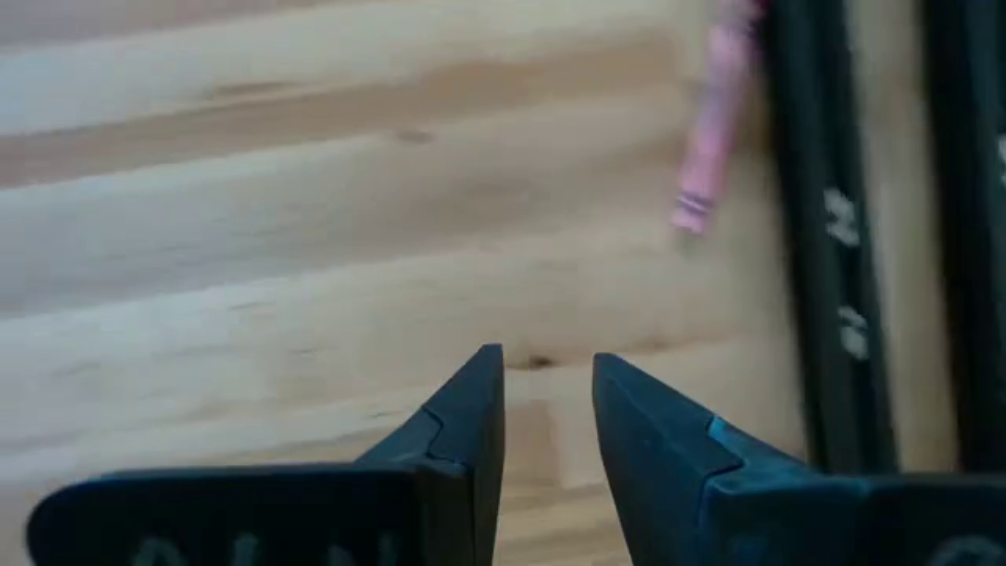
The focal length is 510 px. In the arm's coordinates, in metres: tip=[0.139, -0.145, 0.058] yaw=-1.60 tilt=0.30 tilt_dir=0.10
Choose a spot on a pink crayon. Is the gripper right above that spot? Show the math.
Pink crayon: at (703, 142)
Where the gripper would land: (549, 324)
Error right in the picture ~ 0.052 m
Error up in the picture ~ 0.063 m
Picture right, in the arm's axes = (cos(yaw), sin(yaw)) = (cos(-1.60), sin(-1.60)) = (-0.029, -1.000)
Picture up, in the arm's axes = (-sin(yaw), cos(yaw)) = (1.000, -0.029)
Move = error right * picture right + error up * picture up = 0.052 * (-0.029, -1.000) + 0.063 * (1.000, -0.029) = (0.061, -0.054) m
New position = tip + move = (0.139, -0.145) + (0.061, -0.054) = (0.200, -0.199) m
Length of the move = sqrt(0.061**2 + (-0.054)**2) = 0.081 m
Lined up (within 0.02 m)? 0.081 >= 0.02, so no
